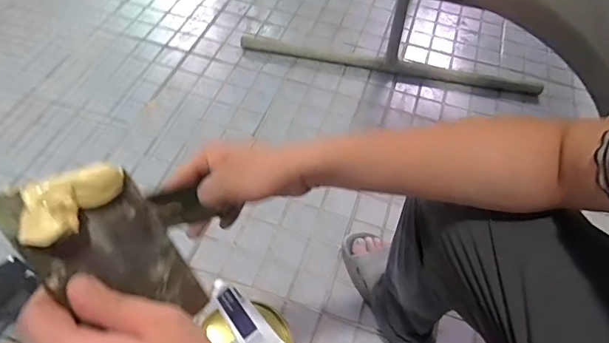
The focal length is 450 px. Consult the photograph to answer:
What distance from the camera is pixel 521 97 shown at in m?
1.388

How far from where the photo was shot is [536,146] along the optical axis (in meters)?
0.409

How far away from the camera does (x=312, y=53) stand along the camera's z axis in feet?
4.730

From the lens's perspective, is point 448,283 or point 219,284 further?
point 219,284

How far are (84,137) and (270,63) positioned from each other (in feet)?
1.823

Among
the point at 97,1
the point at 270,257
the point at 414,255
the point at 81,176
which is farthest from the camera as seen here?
the point at 97,1

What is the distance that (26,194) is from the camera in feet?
0.856

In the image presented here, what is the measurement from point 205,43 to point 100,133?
1.502 ft

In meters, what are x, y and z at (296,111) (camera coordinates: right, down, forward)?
(-0.020, -0.172, 1.282)

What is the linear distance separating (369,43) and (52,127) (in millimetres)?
990

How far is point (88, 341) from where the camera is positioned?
252 mm

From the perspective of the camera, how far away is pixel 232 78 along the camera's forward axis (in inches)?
53.01

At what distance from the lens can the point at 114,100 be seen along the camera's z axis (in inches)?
50.78

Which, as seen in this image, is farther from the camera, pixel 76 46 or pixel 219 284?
pixel 76 46

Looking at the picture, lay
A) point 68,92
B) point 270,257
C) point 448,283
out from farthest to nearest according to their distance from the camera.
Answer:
point 68,92 > point 270,257 > point 448,283

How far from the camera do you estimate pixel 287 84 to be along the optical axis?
1.342 meters

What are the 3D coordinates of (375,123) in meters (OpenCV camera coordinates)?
(0.209, -0.142, 1.298)

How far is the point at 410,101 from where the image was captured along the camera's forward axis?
1.335 metres

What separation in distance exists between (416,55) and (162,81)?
82.3 cm

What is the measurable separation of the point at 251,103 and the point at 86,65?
0.523 metres

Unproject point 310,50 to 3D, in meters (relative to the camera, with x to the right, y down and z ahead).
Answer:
(0.020, -0.394, 1.445)

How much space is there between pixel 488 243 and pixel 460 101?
1.014 m

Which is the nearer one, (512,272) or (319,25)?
(512,272)
